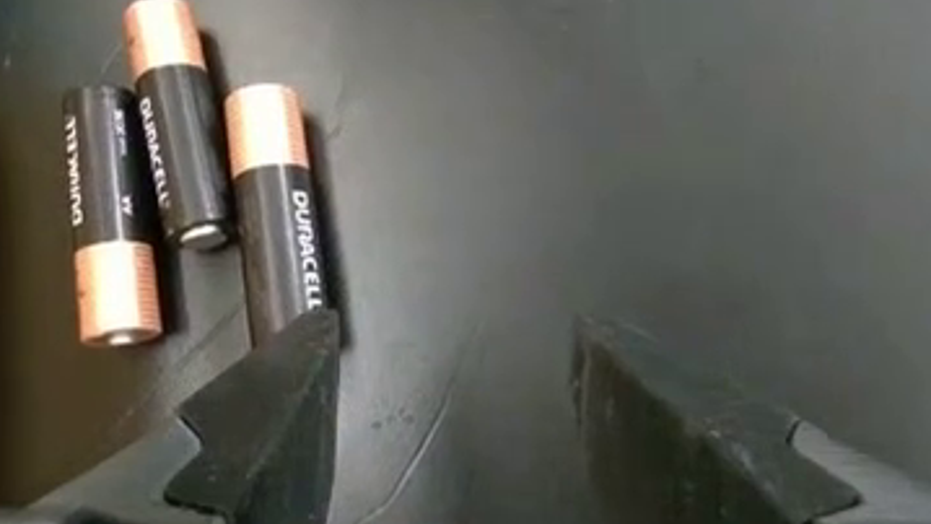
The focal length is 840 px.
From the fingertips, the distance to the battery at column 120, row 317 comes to 2.7 inches.
